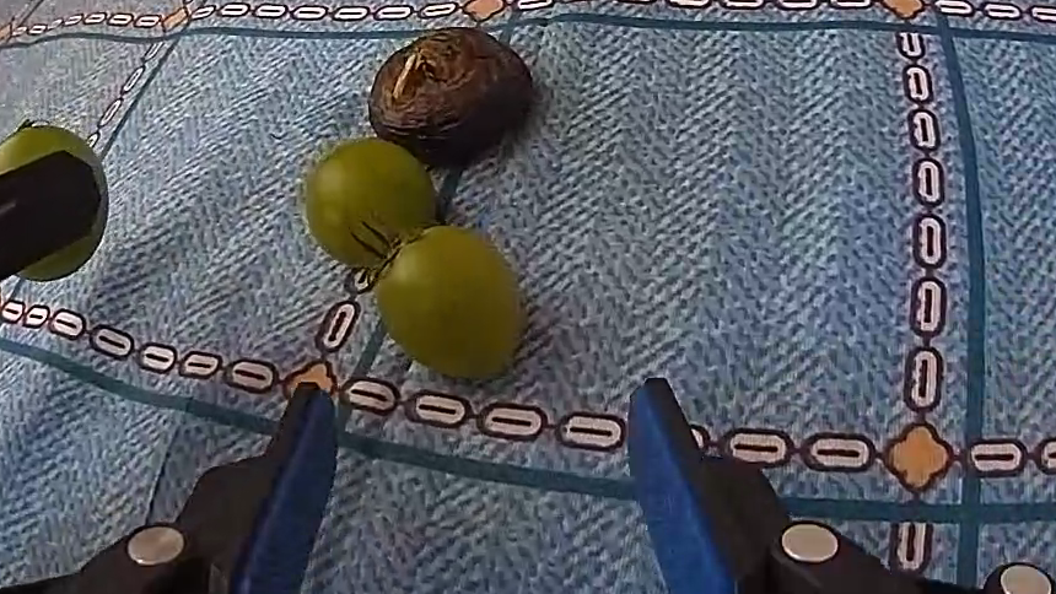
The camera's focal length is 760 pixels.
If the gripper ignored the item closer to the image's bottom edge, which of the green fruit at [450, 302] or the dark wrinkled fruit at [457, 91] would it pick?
The dark wrinkled fruit
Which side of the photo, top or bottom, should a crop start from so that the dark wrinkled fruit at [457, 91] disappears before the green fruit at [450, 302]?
Top
